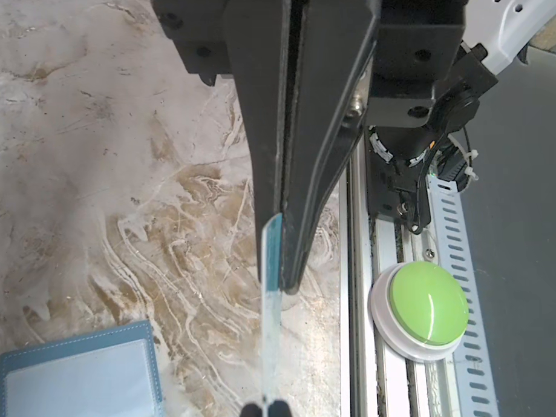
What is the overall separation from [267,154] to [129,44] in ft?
1.342

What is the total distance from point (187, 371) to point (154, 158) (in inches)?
7.44

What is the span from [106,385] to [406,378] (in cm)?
25.1

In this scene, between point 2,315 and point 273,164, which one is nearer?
point 273,164

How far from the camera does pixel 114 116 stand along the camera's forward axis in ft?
1.333

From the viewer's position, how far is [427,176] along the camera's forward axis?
49.0 centimetres

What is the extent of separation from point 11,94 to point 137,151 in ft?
0.433

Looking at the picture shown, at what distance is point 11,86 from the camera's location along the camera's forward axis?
389 millimetres

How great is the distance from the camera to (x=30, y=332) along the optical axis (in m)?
0.302

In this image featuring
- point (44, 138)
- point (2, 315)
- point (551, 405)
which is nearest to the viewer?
point (2, 315)

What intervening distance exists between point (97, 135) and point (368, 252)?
11.44 inches

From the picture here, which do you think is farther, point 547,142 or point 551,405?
point 547,142

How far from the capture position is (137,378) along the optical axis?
300 millimetres

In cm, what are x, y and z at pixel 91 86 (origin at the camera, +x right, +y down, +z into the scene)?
(-19.5, -11.8, 41.5)

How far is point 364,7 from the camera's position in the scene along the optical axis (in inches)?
4.61

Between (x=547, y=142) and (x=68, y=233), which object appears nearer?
(x=68, y=233)

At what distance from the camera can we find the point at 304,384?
0.342m

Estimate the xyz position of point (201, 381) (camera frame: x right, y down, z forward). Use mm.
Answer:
(-61, 126, 321)

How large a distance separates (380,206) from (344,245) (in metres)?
0.064

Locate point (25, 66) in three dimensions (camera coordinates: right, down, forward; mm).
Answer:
(-258, -135, 403)

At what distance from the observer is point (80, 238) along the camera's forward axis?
34.2cm

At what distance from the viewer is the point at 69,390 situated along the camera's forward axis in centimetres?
28.3

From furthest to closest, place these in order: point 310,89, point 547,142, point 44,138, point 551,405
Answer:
point 547,142 → point 551,405 → point 44,138 → point 310,89
